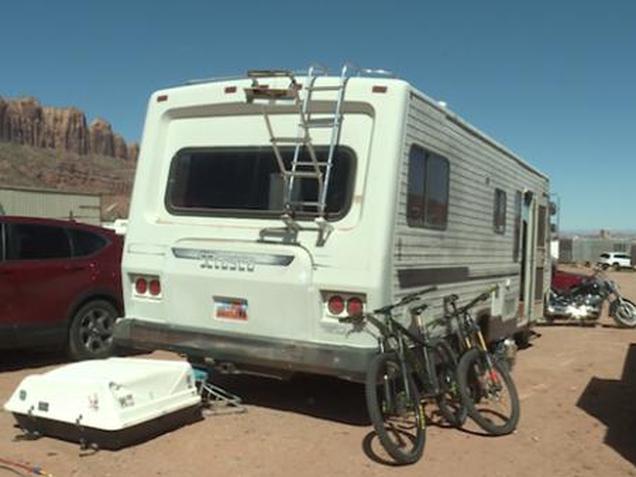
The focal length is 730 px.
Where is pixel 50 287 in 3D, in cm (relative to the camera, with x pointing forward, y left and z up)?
(773, 282, -51)

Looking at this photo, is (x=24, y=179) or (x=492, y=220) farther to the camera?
(x=24, y=179)

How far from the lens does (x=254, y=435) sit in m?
5.56

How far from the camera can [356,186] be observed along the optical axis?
5.54 m

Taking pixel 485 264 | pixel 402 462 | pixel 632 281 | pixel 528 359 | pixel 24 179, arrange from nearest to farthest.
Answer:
pixel 402 462 → pixel 485 264 → pixel 528 359 → pixel 632 281 → pixel 24 179

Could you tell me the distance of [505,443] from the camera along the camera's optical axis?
18.5ft

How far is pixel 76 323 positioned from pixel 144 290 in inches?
80.4

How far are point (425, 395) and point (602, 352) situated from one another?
6043 millimetres

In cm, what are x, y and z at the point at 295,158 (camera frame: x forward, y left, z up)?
(569, 18, 62)

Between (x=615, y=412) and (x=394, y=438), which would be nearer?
(x=394, y=438)

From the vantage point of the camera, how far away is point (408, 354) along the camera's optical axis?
18.0 feet

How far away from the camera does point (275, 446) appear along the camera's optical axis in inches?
209

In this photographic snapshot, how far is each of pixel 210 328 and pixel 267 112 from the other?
1830 millimetres

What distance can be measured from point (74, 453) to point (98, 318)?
3428mm

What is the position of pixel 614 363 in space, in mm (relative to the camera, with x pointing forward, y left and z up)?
(9625, -3944, -1662)

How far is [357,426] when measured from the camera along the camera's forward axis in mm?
5897

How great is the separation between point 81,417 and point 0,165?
2340 inches

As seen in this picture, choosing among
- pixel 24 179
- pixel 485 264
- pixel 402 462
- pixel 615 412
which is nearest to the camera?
pixel 402 462

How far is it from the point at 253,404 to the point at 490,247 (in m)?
3.30

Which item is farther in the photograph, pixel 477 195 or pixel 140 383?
pixel 477 195

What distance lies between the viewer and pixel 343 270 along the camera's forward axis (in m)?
5.41

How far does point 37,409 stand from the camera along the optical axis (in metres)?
5.14

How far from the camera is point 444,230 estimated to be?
659 centimetres
